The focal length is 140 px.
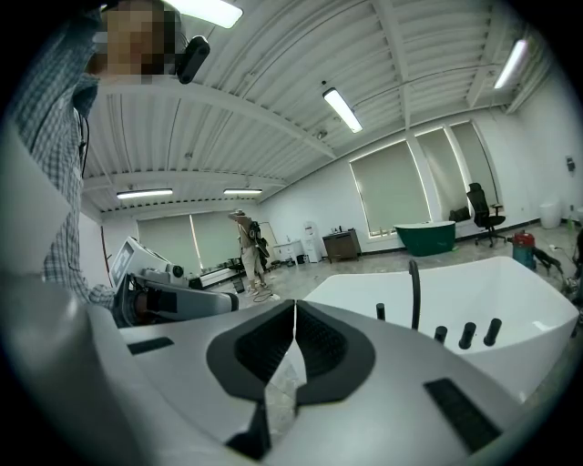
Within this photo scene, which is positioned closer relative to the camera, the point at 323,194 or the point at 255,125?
the point at 255,125

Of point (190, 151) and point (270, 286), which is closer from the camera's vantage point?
point (190, 151)

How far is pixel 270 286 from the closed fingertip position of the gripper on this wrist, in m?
3.26

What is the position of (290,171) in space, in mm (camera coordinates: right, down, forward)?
(-118, -1861, 4047)

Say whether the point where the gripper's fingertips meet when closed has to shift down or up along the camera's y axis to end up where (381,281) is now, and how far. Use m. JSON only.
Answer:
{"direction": "down", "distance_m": 0.349}

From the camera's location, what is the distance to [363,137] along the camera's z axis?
9.120 ft

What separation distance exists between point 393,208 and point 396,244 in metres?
0.90

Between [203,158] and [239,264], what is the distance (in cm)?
351.3

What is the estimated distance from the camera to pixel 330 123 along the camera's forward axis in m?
2.21

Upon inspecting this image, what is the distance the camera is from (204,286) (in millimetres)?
3773

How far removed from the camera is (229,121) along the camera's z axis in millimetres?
1621

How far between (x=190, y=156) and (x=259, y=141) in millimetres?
1323

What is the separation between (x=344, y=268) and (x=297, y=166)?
3107 millimetres

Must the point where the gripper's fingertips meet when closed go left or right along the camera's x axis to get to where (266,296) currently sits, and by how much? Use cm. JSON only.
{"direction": "left", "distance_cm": 53.7}

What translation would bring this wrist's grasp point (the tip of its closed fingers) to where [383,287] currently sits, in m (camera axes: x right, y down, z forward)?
(0.701, 0.381, 0.813)

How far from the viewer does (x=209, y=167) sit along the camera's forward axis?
2.57 m

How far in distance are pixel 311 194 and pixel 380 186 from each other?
6.635 ft

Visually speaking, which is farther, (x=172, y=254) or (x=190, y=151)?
(x=172, y=254)

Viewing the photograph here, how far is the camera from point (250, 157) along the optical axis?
278.7 centimetres

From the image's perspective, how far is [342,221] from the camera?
3.78 meters

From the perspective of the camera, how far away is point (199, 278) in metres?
3.47

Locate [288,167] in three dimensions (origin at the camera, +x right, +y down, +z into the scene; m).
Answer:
(-0.164, -1.851, 3.773)

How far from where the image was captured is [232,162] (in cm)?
274.4

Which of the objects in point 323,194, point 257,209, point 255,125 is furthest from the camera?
point 257,209

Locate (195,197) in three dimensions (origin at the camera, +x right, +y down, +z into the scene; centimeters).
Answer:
(-313.8, -110.2, 376.3)

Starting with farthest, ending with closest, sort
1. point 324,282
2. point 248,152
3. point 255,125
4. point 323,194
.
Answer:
point 323,194 → point 248,152 → point 255,125 → point 324,282

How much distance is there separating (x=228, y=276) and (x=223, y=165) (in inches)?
138.98
